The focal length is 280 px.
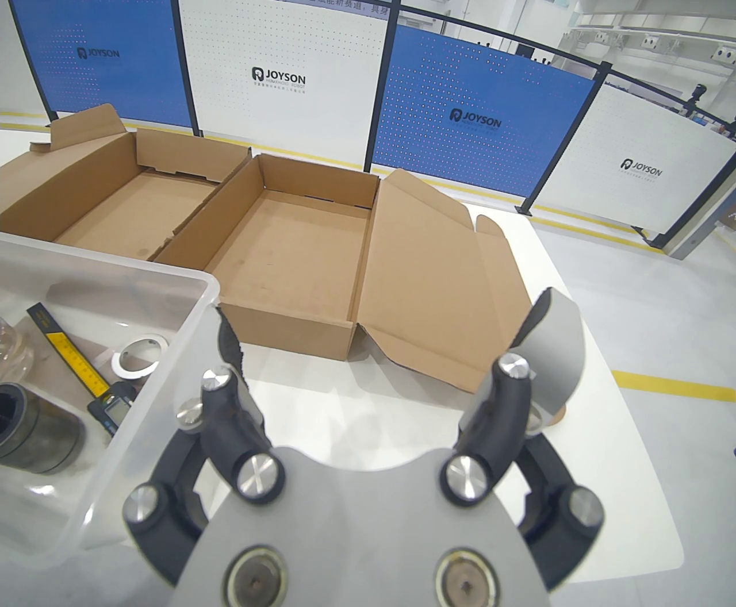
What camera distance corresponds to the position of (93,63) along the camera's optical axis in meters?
1.91

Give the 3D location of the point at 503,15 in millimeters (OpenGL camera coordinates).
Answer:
(1174, 2362, -2182)

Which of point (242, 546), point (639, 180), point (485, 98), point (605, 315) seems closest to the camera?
point (242, 546)

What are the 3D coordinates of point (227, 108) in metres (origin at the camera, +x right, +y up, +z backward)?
(-1.118, 1.464, -2.137)

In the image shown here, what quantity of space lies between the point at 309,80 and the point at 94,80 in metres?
1.82

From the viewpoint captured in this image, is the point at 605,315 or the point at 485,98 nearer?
the point at 605,315

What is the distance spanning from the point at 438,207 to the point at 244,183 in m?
0.33

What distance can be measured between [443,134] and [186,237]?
2.28m

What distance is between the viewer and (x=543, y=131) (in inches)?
78.37

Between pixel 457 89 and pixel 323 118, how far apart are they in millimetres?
1006

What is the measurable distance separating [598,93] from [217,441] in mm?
2720

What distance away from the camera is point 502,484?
0.801 feet

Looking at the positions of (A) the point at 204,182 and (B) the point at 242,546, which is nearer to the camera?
(B) the point at 242,546

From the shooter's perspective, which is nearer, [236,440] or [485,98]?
[236,440]

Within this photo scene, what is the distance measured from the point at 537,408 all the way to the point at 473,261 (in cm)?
39.5

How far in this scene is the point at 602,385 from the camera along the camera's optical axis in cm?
33.3

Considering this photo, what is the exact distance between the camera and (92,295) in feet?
0.86

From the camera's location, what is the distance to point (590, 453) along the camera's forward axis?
0.27 meters

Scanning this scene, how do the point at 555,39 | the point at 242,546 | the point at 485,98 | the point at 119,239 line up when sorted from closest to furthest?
the point at 242,546, the point at 119,239, the point at 485,98, the point at 555,39

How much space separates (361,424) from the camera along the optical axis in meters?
0.26

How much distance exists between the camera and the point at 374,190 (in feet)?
1.59

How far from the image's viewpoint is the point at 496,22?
2196 millimetres

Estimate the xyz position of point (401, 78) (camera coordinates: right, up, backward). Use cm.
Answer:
(24.5, 149.5, -188.5)
